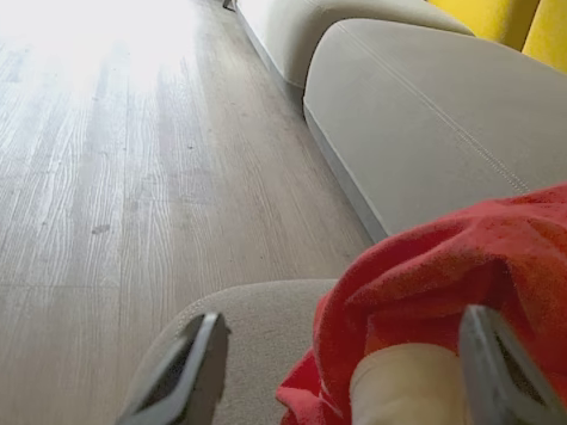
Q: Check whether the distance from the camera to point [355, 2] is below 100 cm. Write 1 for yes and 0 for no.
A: 0
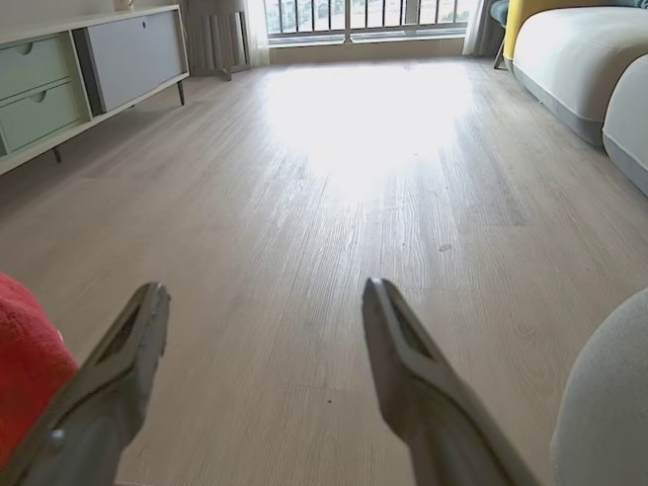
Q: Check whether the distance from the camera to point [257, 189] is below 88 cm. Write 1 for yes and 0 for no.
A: 0
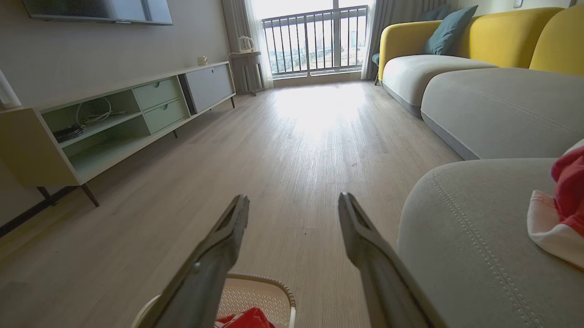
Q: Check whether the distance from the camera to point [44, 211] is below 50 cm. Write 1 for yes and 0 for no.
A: 0
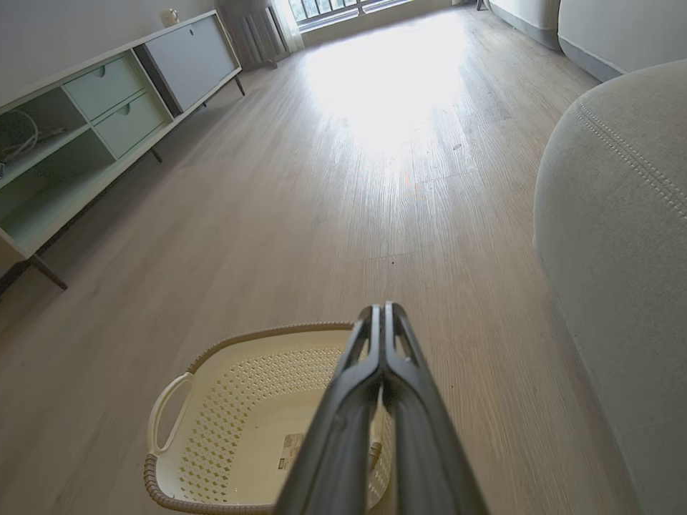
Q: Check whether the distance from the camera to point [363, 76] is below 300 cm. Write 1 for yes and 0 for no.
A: 1
